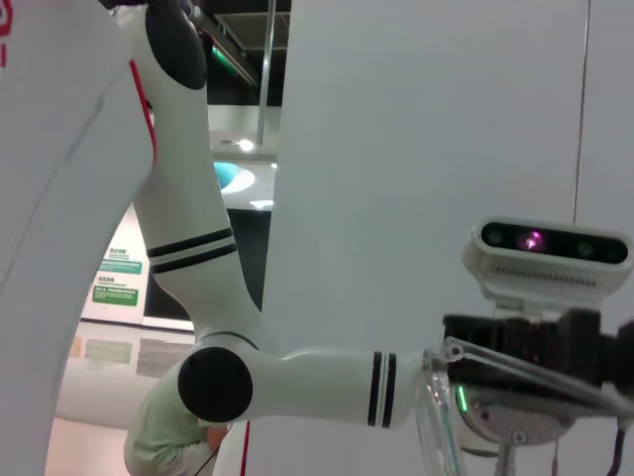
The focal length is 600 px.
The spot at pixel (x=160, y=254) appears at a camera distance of 470 mm.
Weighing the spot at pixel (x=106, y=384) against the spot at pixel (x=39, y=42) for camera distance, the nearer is the spot at pixel (x=39, y=42).
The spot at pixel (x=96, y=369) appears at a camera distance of 4333 mm.
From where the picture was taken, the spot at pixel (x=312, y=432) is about 725 mm away.
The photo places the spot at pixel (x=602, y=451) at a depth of 662 mm.
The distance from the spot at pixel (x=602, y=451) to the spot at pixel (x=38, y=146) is 646 mm.
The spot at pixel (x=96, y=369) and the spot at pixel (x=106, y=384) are 332 mm apart.
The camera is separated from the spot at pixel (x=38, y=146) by 264 mm.
